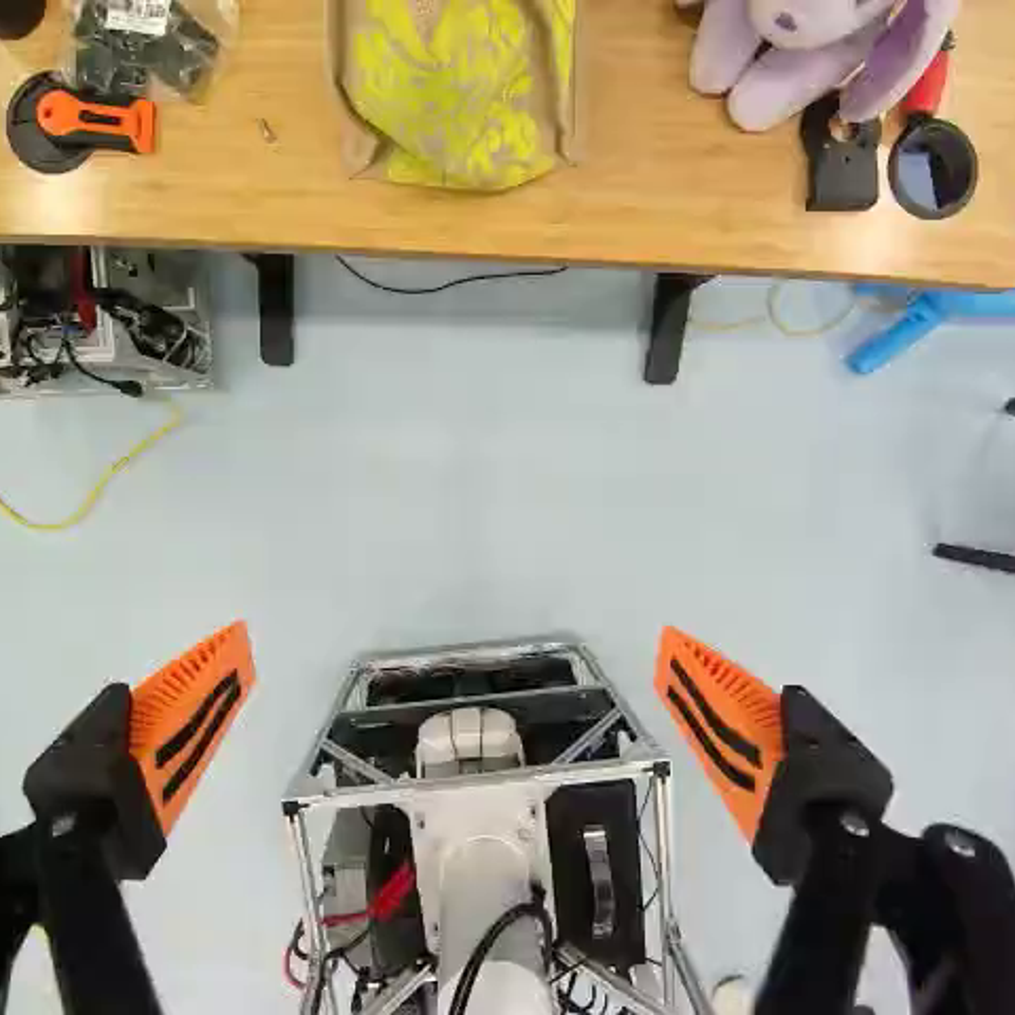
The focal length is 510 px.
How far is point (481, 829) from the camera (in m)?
0.702
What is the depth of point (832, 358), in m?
1.191
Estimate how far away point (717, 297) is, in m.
1.173
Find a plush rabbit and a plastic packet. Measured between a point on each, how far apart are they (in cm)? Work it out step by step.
Plush rabbit: pixel (821, 41), depth: about 35.9 cm
Plastic packet: pixel (130, 43), depth: about 42.7 cm
Difference in the image plane: about 56.0 cm
Depth difference = 42.7 - 35.9 = 6.8 cm
Total distance = sqrt(difference in the image plane^2 + depth difference^2) = sqrt(56.0^2 + 6.8^2) = 56.4 cm
